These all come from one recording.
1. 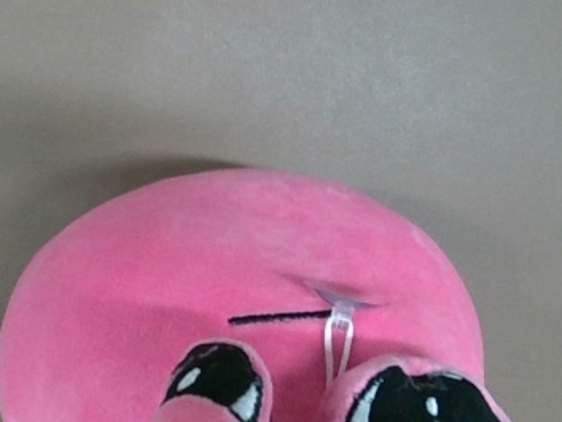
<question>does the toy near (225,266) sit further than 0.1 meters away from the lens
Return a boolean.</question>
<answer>True</answer>
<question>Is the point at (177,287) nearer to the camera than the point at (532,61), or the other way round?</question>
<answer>The point at (177,287).</answer>
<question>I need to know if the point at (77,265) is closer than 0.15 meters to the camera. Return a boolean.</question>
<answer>False</answer>
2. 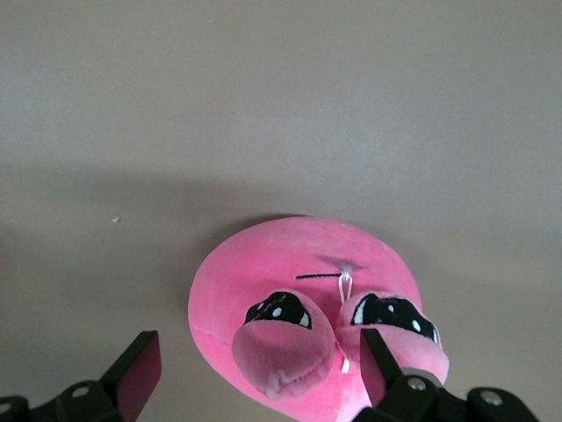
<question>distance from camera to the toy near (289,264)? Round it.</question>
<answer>Approx. 0.23 meters.</answer>
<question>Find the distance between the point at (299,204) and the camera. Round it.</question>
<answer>Approx. 0.34 meters.</answer>
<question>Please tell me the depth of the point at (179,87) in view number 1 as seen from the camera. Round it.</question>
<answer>Approx. 0.32 meters.</answer>
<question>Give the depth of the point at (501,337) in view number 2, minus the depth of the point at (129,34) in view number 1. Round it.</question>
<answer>0.05 meters.</answer>
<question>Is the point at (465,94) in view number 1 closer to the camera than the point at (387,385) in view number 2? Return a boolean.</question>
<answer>False</answer>
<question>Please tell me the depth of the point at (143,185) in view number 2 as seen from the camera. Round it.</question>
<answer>Approx. 0.33 meters.</answer>
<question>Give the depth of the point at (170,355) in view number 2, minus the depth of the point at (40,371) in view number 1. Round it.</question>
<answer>0.15 meters.</answer>
